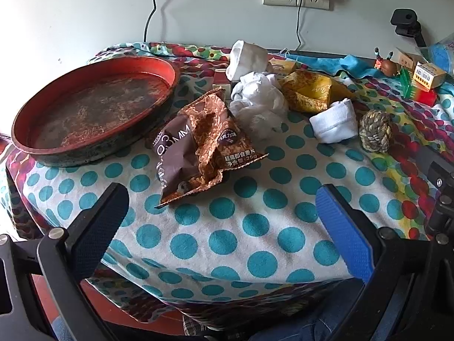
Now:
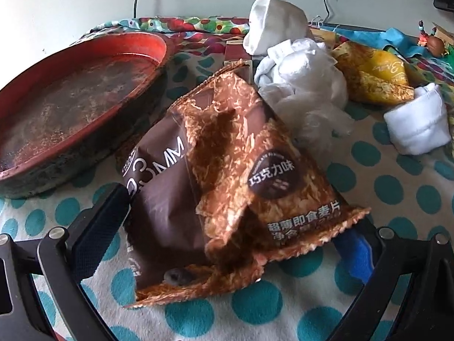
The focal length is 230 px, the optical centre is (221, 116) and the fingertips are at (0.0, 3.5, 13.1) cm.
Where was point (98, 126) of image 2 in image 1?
[137, 121]
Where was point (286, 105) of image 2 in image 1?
[244, 111]
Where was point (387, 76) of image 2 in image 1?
[318, 95]
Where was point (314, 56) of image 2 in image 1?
[261, 84]
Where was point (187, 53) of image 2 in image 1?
[188, 75]
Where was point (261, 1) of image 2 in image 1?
[238, 45]
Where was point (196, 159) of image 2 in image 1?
[196, 133]
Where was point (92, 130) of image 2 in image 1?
[133, 123]
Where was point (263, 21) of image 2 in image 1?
[238, 59]
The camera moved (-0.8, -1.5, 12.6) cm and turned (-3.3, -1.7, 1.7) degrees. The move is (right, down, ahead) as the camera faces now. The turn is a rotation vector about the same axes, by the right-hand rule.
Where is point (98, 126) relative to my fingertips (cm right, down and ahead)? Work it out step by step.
Same point in image 1: (137, 121)
Lens distortion: too large to triangulate
Depth ≈ 14.0 cm
Right of the camera ≈ -8.3 cm
Down from the camera ≈ 0.7 cm
Offset = (right, down, depth) - fingertips = (-8.3, 0.7, 14.0) - (0.0, 3.5, 13.1) = (-8.3, -2.8, 0.9) cm
Between the fingers? no
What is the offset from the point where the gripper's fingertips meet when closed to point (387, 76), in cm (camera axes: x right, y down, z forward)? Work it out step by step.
Same point in image 1: (318, 95)
Lens distortion: too large to triangulate
Depth ≈ 16.4 cm
Right of the camera ≈ 15.0 cm
Down from the camera ≈ -3.5 cm
Offset = (right, down, depth) - fingertips = (15.0, -3.5, 16.4) - (0.0, 3.5, 13.1) = (15.0, -7.0, 3.3) cm
Between the fingers? no
